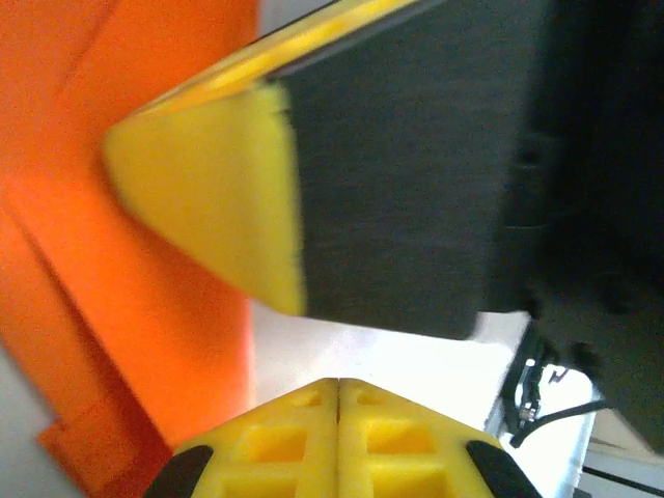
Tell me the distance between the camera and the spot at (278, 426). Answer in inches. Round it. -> 3 inches
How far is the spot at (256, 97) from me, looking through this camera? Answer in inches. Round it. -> 2 inches
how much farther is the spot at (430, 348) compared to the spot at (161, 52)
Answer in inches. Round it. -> 4 inches
